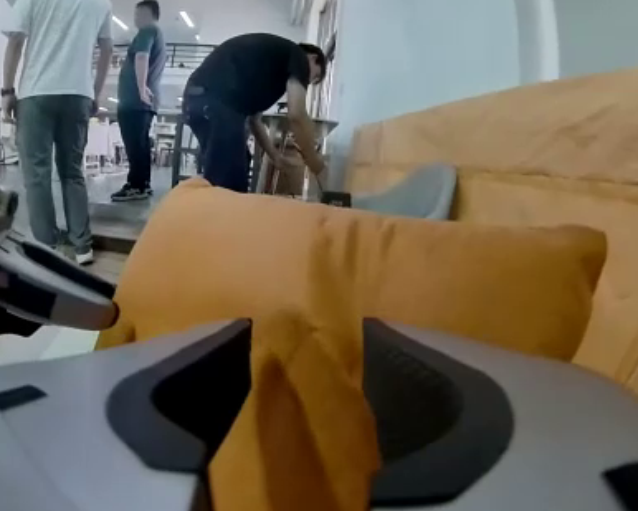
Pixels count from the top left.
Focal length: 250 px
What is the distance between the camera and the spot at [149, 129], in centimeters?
144.0 cm
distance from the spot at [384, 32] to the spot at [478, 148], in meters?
1.183 m
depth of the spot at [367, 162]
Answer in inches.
52.1 in
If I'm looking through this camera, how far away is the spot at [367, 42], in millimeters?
1384 mm
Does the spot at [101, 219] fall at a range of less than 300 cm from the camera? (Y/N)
Y
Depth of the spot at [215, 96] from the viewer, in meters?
0.877 m
